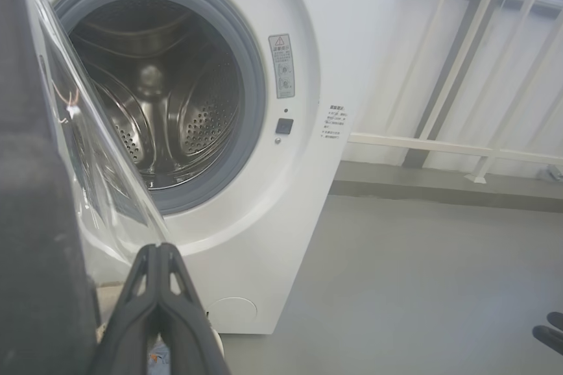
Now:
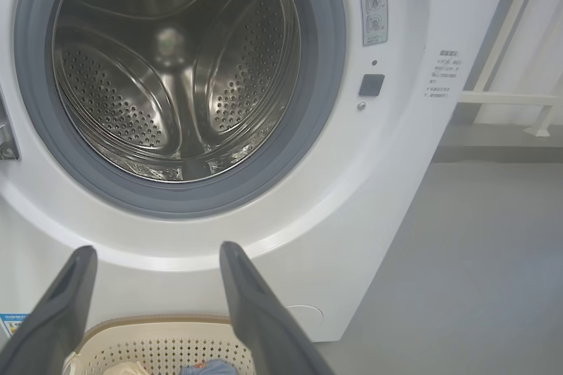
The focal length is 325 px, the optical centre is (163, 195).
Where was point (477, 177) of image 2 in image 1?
[417, 214]
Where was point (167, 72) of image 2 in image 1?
[146, 100]
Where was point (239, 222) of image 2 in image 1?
[184, 223]
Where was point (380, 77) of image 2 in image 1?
[290, 121]
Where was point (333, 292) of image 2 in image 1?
[261, 288]
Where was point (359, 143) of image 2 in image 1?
[277, 168]
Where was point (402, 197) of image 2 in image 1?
[311, 213]
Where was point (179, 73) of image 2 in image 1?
[157, 102]
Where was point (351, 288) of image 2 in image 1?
[276, 286]
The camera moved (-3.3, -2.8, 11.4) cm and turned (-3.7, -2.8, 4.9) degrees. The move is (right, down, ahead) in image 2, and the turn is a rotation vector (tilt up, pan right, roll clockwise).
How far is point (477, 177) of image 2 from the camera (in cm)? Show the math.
Same point in image 1: (417, 214)
Lens distortion: too large to triangulate
Depth by eye ≈ 105.9 cm
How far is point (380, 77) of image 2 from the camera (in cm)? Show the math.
Same point in image 1: (290, 121)
Lens distortion: too large to triangulate
Depth by eye ≈ 32.7 cm
